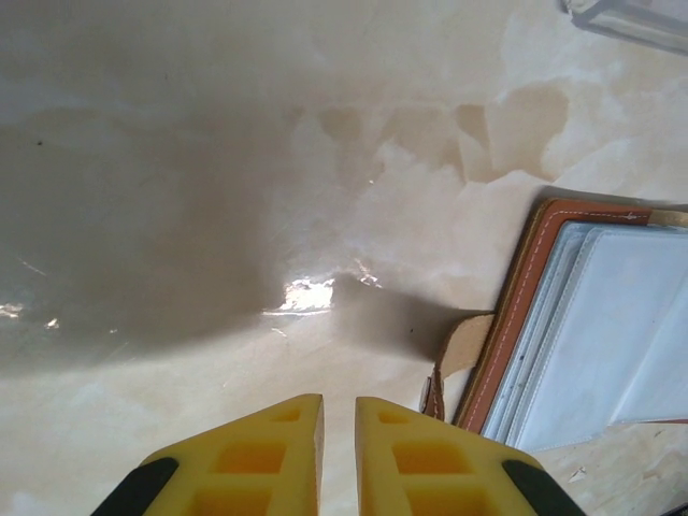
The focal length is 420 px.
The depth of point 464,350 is 5.7 in.
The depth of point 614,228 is 5.5 in.
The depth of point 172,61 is 3.0 in.
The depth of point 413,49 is 3.7 in.
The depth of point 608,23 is 4.5 in.
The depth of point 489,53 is 4.0 in.
